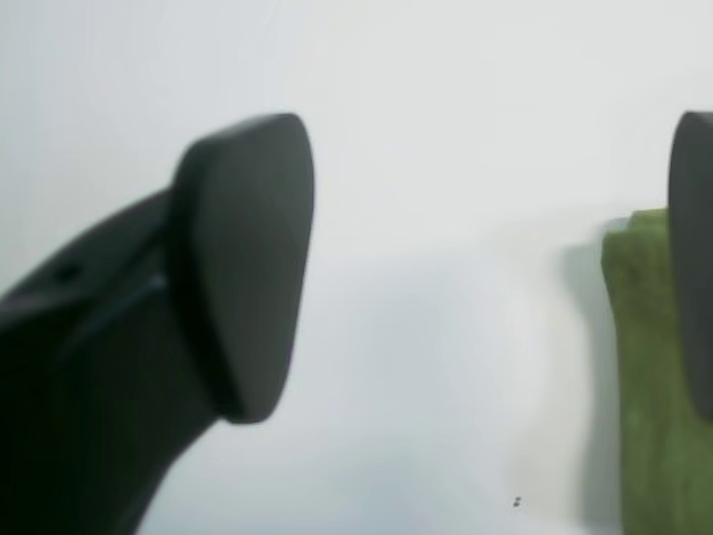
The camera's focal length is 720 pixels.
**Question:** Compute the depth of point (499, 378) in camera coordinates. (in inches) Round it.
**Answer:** about 9 inches

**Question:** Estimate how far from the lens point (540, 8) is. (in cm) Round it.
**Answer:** about 23 centimeters

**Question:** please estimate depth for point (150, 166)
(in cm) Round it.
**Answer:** about 30 centimeters

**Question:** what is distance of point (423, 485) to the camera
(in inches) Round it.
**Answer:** about 9 inches

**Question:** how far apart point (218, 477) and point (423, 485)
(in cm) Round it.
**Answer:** about 8 centimeters

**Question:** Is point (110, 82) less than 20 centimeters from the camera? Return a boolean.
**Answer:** false

